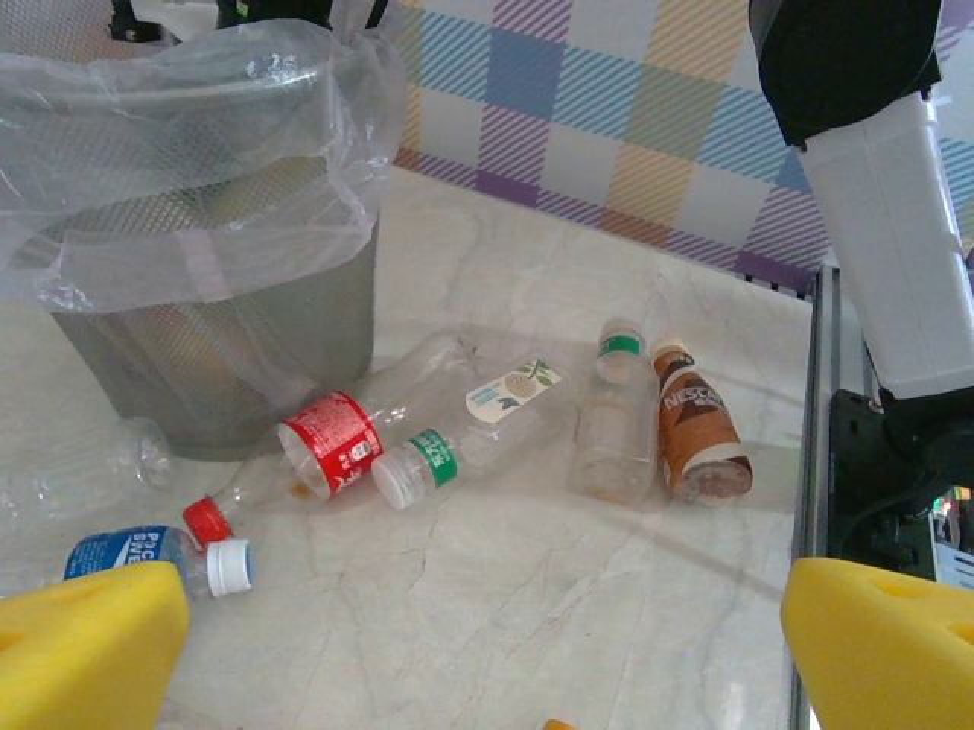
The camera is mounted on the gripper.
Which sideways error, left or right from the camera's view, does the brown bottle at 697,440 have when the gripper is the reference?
Right
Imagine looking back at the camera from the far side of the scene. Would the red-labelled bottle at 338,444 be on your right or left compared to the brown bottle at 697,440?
Right
